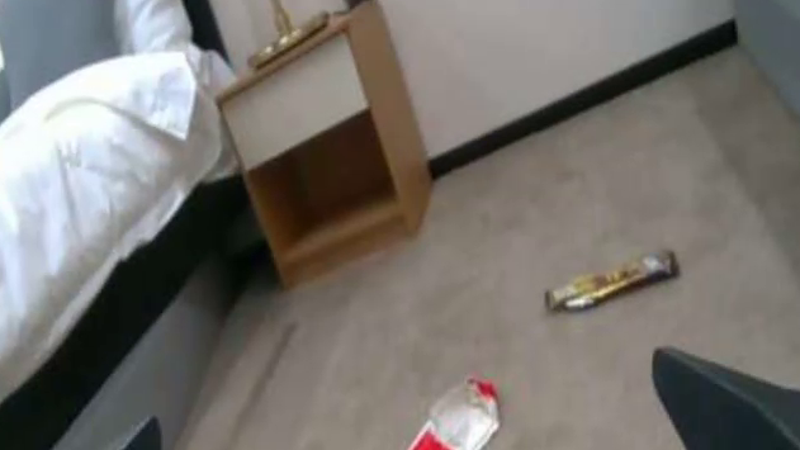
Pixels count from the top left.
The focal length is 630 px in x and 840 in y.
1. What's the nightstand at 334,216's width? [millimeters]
about 477 mm
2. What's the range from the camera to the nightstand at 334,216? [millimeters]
about 1771 mm
